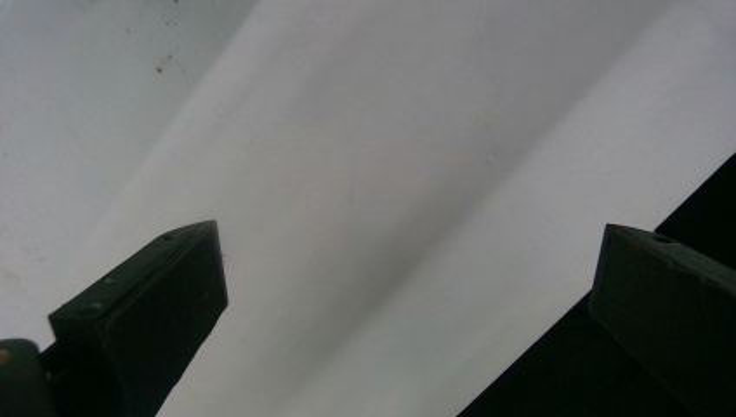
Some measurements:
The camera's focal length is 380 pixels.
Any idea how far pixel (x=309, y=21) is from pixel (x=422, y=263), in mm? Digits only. 138
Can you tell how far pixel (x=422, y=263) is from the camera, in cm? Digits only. 20.5
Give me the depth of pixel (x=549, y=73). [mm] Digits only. 183
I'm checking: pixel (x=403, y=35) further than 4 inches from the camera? yes
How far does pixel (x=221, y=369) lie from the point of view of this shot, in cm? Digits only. 22.5
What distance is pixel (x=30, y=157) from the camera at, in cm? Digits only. 20.9
